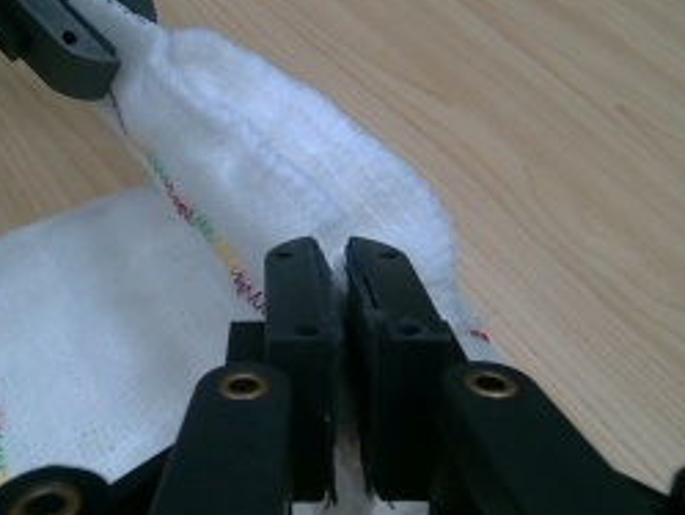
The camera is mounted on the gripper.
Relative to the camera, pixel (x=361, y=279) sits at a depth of 88 mm.
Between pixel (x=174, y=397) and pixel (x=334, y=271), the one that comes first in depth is pixel (x=334, y=271).
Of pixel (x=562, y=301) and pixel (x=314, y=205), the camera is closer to pixel (x=314, y=205).
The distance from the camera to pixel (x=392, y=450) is 75 mm.
